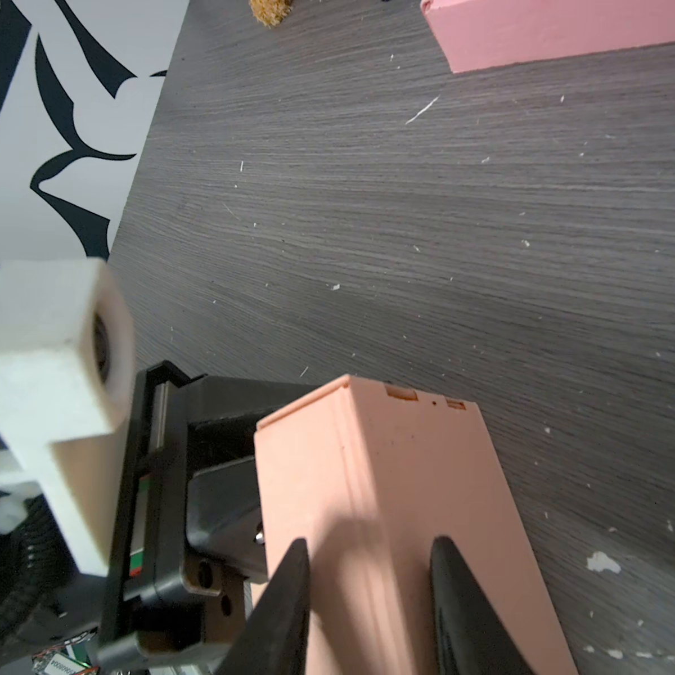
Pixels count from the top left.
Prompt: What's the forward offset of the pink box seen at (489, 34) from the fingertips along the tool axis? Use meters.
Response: Roughly 0.176 meters.

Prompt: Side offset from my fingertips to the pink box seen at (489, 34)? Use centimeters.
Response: 6.2 centimeters right to line up with the pink box seen at (489, 34).

